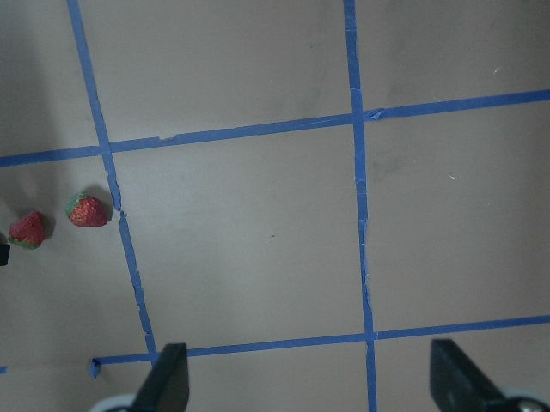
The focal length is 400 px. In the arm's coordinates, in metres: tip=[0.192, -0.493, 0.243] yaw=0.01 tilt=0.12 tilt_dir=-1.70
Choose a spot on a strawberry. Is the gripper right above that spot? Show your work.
Strawberry: pixel (27, 233)
Going straight down, the gripper lands at: (294, 212)
Error right in the image ≈ -0.255 m
Error up in the image ≈ -0.010 m
Image right, in the arm's axes = (cos(yaw), sin(yaw)) = (cos(0.01), sin(0.01)) = (1.000, 0.010)
Image up, in the arm's axes = (-sin(yaw), cos(yaw)) = (-0.010, 1.000)
Move = error right · image right + error up · image up = -0.255 · (1.000, 0.010) + (-0.010) · (-0.010, 1.000) = (-0.255, -0.013) m
New position = tip + move = (0.192, -0.493) + (-0.255, -0.013) = (-0.063, -0.506) m
Distance to move = √((-0.255)² + (-0.013)²) = 0.255 m
Lined up (within 0.02 m)? 0.255 ≥ 0.02, so no
